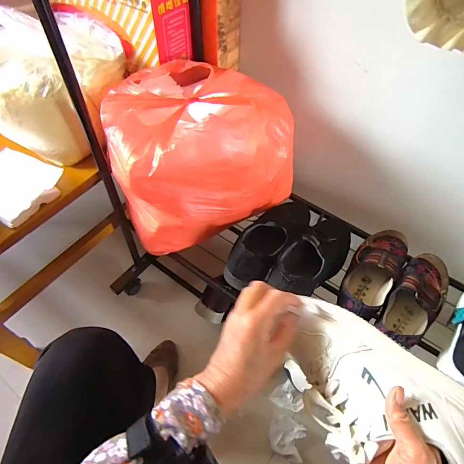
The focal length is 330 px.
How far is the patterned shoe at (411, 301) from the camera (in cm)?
60.1
